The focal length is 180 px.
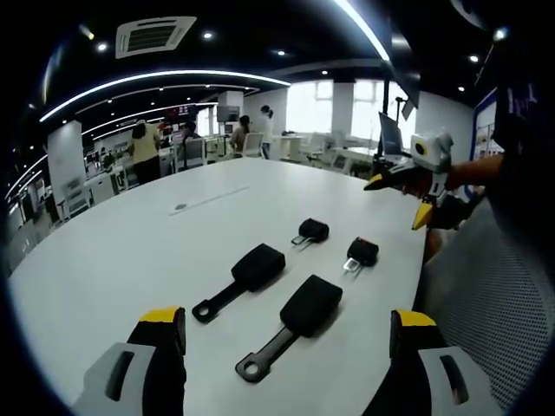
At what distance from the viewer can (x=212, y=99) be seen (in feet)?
16.419

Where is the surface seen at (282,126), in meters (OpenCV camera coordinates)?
(-0.118, -2.817, 4.970)

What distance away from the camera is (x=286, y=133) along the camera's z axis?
448.2 centimetres

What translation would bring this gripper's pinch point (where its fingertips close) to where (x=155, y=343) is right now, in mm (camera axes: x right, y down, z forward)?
(-63, -3, -62)

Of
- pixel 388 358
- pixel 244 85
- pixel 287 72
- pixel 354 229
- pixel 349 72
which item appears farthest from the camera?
pixel 244 85

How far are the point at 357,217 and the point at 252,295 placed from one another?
324 millimetres

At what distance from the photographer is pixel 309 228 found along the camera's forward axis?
1.168ft

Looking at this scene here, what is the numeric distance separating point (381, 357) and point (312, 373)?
8.3cm

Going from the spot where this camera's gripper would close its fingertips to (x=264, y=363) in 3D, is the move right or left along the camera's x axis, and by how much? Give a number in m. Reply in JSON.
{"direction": "left", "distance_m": 0.027}

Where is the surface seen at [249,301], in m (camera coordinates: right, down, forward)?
(-0.050, 0.109, 0.231)

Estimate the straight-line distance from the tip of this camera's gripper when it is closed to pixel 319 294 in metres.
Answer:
0.103

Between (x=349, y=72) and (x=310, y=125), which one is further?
(x=310, y=125)

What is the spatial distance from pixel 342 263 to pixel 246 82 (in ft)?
20.023

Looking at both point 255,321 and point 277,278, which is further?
point 277,278

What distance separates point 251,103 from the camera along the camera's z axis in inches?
209.80

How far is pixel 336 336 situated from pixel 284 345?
0.203ft

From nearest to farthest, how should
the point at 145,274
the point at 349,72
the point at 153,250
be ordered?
the point at 145,274
the point at 153,250
the point at 349,72

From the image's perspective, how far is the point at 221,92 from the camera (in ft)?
15.440

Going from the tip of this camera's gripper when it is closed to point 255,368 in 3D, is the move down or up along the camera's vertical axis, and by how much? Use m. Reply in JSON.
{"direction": "down", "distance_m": 0.096}

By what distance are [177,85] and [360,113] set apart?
4947mm

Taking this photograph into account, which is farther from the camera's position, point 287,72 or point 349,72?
point 287,72

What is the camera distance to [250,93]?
5099mm

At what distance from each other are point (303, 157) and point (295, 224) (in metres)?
3.722

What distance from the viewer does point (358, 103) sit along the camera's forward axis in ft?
11.272

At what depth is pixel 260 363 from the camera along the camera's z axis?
0.494ft

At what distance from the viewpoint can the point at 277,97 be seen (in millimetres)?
4692

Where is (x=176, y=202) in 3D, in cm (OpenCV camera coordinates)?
(-35.5, -6.2, 51.7)
